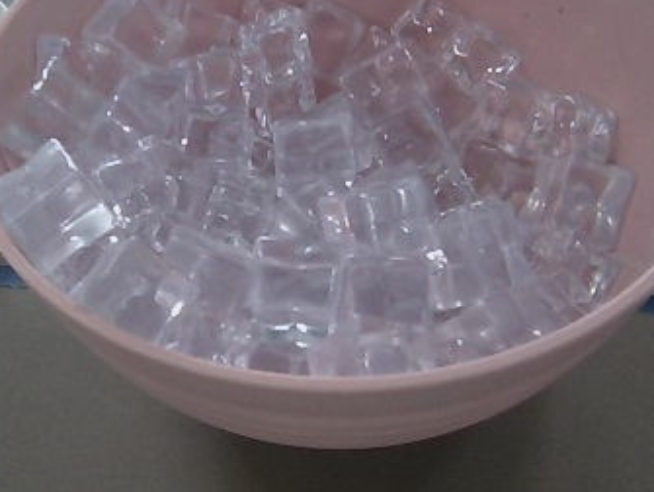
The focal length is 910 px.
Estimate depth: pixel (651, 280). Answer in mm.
201 mm

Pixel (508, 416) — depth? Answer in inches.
11.3 in

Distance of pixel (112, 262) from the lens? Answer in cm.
21.7 cm

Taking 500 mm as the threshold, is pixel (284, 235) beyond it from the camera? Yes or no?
no

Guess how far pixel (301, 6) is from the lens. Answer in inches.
12.9 in

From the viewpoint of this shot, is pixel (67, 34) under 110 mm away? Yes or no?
no

